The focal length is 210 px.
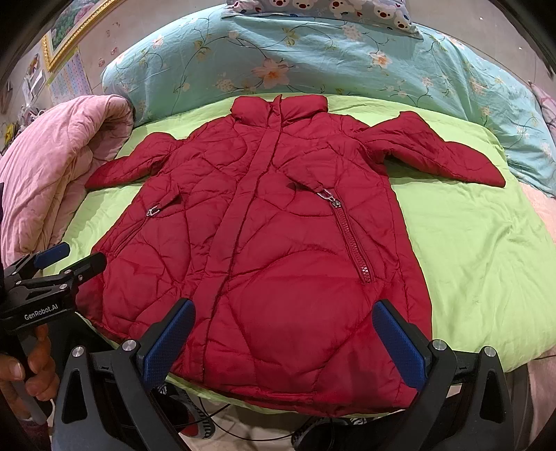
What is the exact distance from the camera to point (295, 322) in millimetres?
175

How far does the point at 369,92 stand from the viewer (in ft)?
1.627

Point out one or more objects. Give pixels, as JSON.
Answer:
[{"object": "sheet", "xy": [479, 250]}, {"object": "bear-print pillow", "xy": [323, 8]}]

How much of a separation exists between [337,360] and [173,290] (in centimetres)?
21.1

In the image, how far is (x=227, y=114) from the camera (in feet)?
1.854

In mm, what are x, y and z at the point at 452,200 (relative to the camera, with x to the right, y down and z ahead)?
(307, -66, 292)

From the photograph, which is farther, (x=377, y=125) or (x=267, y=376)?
(x=377, y=125)

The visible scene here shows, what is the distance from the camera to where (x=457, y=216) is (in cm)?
26.9

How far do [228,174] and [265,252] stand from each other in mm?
198

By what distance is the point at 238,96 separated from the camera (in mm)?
557

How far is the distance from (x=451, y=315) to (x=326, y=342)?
0.159 m

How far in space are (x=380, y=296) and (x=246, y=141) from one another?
422mm

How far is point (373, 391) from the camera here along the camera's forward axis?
11.9cm

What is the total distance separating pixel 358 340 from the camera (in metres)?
0.155

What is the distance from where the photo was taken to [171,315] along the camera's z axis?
0.286ft

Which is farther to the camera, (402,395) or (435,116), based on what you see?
(435,116)

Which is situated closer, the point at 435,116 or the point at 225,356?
the point at 225,356

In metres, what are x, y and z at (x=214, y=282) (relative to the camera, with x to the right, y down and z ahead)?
(-0.081, 0.054, 0.244)
